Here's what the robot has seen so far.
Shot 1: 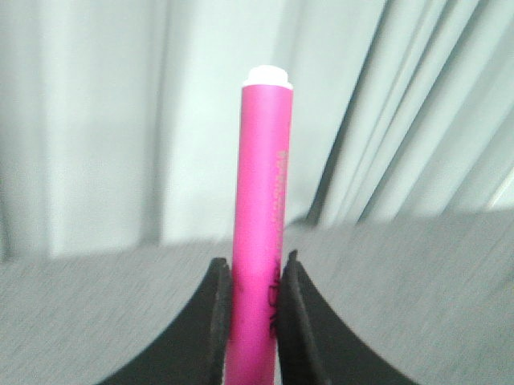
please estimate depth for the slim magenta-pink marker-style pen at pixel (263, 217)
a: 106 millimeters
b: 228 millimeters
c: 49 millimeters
a
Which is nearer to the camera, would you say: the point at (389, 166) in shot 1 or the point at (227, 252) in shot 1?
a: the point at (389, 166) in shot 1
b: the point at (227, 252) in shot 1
b
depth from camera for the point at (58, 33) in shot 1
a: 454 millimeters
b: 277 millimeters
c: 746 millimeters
b
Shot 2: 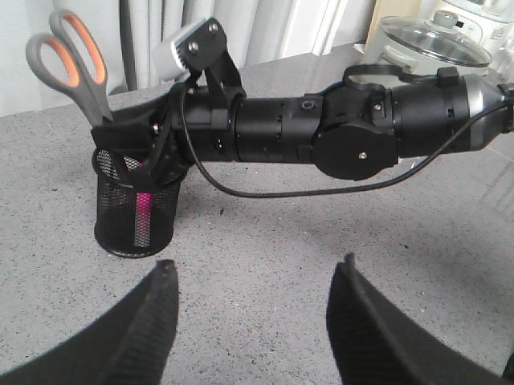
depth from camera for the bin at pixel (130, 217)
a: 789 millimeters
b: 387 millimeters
b
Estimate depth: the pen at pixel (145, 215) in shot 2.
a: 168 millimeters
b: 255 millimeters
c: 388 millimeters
c
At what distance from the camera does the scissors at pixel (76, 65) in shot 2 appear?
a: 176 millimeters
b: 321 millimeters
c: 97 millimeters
b
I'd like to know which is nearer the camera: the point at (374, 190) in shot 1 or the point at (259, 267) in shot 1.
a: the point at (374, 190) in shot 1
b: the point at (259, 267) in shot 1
b
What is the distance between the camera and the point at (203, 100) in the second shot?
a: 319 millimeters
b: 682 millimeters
a
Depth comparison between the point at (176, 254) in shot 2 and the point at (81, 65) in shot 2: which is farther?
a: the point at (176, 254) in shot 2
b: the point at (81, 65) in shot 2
a
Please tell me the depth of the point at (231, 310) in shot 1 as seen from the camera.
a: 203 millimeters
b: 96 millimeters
b
